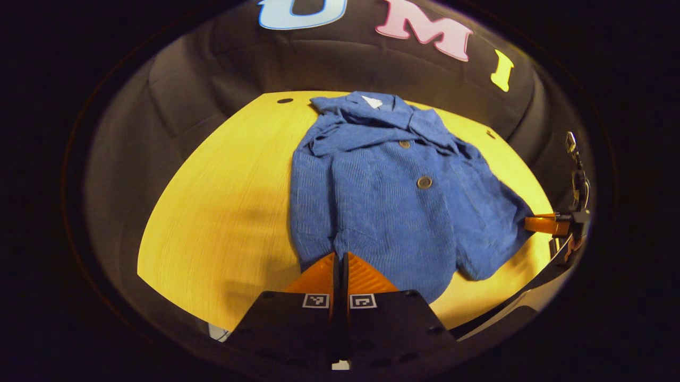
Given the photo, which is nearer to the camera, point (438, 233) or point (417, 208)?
point (438, 233)

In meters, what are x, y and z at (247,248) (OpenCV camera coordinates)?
(-0.107, 0.072, 0.168)

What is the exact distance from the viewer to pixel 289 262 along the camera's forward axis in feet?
0.54

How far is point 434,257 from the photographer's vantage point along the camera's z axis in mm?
160

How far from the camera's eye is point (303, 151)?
266 millimetres

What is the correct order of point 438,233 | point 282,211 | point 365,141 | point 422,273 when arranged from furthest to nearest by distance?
point 365,141, point 282,211, point 438,233, point 422,273

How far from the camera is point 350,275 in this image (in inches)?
4.14

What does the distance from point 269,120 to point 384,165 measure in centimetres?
32.1

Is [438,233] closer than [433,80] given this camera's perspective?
Yes

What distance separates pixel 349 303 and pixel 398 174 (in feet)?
0.71

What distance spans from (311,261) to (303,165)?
15.4 centimetres

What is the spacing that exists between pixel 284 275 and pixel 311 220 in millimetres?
77

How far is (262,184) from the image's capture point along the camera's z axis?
23.2 centimetres

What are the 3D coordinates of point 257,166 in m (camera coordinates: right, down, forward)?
(-0.137, -0.053, 0.257)

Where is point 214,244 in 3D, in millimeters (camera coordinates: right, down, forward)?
(-159, 72, 164)

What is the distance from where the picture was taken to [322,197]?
217 millimetres

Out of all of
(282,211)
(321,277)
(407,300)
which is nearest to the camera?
(407,300)

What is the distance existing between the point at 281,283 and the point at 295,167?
0.18m

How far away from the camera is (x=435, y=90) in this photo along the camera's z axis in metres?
0.47

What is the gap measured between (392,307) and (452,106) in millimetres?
821

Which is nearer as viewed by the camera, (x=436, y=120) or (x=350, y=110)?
(x=350, y=110)

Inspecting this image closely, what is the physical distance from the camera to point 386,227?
0.625 ft

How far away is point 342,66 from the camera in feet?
1.43
